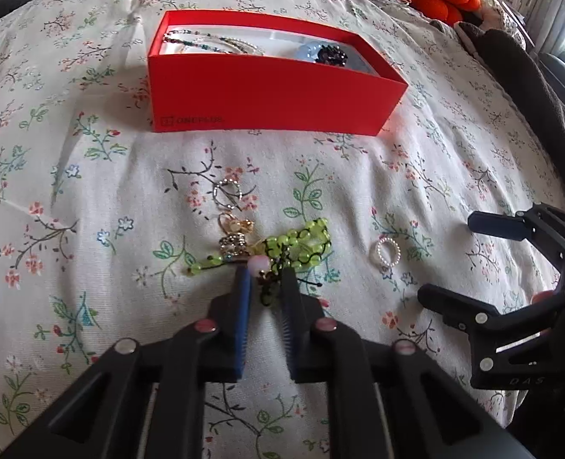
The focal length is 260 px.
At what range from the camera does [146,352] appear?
0.068 m

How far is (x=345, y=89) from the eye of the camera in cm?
15.2

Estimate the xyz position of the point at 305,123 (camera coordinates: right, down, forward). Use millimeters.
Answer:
(17, -75, 175)

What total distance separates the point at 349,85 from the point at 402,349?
15.4cm

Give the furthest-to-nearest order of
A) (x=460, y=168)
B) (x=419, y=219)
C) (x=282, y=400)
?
(x=460, y=168), (x=419, y=219), (x=282, y=400)

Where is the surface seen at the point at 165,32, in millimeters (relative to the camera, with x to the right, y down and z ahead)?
(-85, -145, 137)

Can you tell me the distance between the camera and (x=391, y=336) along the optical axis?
128 mm

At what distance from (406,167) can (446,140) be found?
109mm

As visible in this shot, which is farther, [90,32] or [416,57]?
[416,57]

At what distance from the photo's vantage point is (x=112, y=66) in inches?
6.28

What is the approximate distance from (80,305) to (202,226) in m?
0.077

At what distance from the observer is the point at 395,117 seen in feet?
0.721

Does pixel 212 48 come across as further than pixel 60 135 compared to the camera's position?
Yes

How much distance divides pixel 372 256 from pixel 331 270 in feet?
0.099

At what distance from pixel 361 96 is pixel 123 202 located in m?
0.167

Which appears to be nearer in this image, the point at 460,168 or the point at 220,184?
the point at 220,184

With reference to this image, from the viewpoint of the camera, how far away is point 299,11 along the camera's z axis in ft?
0.926

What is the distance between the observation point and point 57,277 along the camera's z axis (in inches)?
3.62

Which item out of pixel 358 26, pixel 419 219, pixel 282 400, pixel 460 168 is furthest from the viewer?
pixel 358 26

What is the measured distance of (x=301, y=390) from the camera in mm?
106

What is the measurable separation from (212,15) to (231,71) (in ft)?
0.296

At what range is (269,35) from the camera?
0.173 meters

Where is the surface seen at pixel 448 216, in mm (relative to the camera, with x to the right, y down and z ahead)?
(133, -8, 179)
